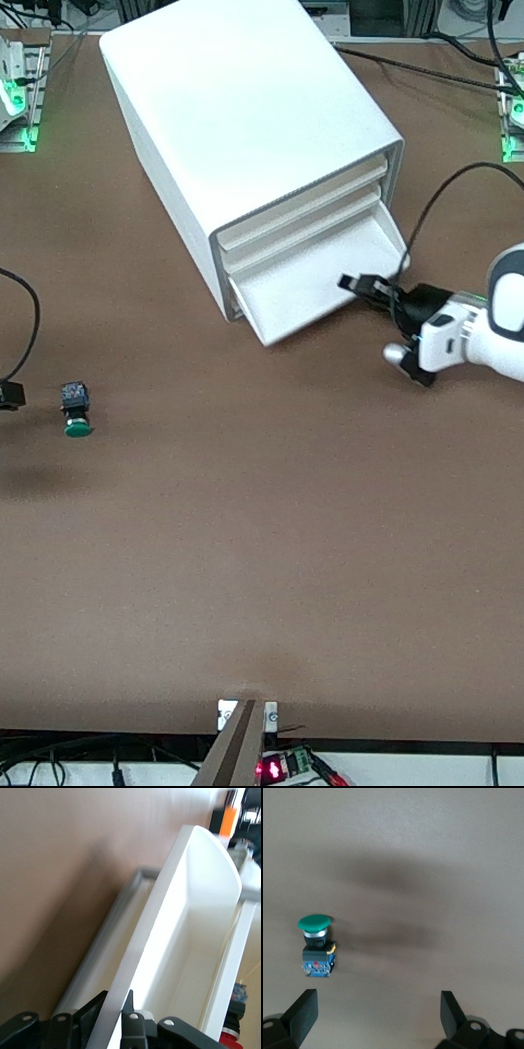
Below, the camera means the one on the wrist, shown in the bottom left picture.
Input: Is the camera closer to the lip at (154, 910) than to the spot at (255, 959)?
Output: yes
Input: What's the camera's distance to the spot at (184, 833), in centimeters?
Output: approx. 17.1 cm
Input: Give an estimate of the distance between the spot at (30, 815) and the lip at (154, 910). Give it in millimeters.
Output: approx. 106 mm
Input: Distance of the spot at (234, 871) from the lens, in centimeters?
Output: approx. 20.6 cm
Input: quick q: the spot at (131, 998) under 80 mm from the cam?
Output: no
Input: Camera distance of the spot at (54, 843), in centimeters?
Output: approx. 16.5 cm
